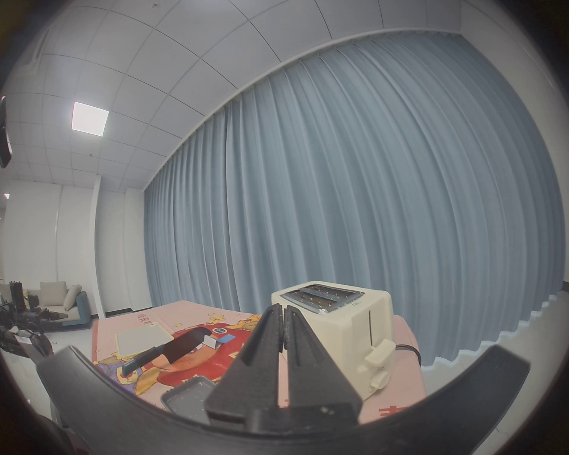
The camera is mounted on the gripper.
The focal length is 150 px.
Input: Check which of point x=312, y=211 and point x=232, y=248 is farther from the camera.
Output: point x=232, y=248
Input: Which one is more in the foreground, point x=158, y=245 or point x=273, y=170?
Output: point x=273, y=170
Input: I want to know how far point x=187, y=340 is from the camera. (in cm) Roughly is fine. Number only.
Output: 31
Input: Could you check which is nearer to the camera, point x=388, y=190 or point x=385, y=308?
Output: point x=385, y=308
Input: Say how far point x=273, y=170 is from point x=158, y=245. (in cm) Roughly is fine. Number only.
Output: 258
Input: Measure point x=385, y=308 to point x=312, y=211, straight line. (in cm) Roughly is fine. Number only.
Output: 86
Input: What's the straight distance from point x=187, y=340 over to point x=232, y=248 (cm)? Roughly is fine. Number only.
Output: 99
